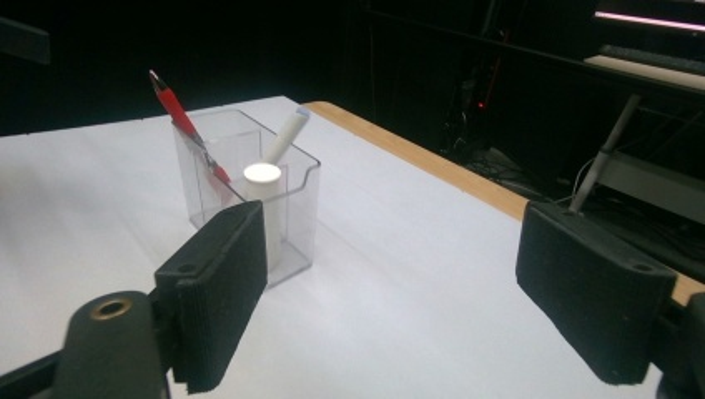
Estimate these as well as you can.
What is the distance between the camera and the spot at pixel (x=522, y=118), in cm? 192.5
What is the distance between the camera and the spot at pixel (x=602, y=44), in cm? 153.9
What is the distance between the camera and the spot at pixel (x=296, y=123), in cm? 27.3
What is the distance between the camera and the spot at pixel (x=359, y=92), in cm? 163.5
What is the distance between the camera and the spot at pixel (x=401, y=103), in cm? 169.9
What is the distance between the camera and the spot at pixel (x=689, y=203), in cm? 135.5
